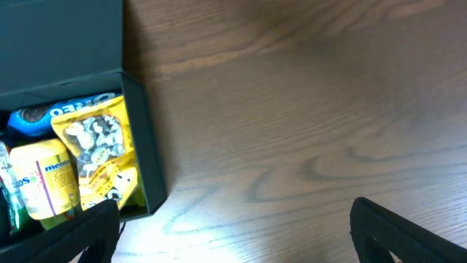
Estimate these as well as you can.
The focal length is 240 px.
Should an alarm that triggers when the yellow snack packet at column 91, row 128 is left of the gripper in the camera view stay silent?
no
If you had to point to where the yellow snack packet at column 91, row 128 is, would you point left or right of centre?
left
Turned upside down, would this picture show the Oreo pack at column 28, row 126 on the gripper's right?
yes
